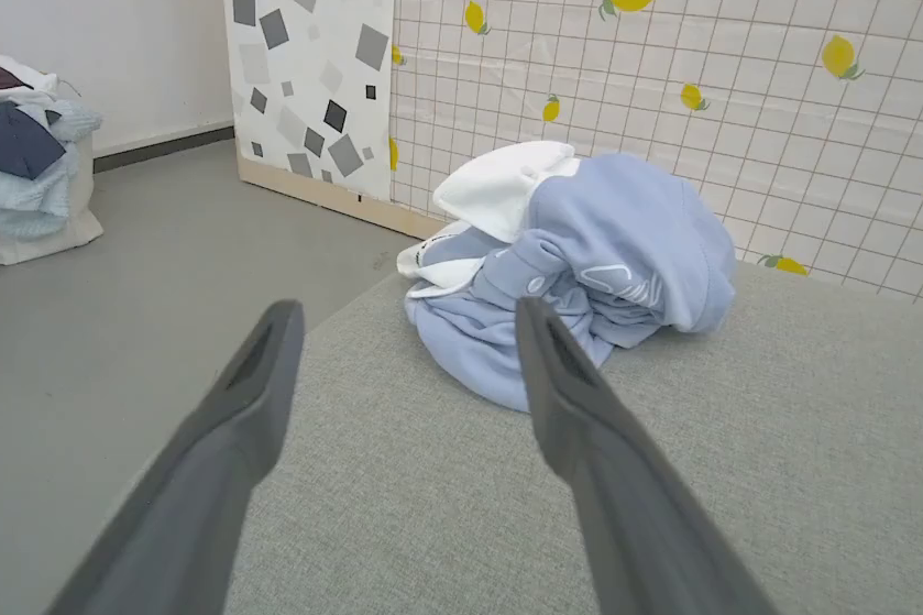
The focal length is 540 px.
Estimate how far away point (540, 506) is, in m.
0.25
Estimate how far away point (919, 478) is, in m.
0.26
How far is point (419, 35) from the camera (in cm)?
109.3
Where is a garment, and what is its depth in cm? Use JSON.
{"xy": [593, 234], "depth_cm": 30.5}
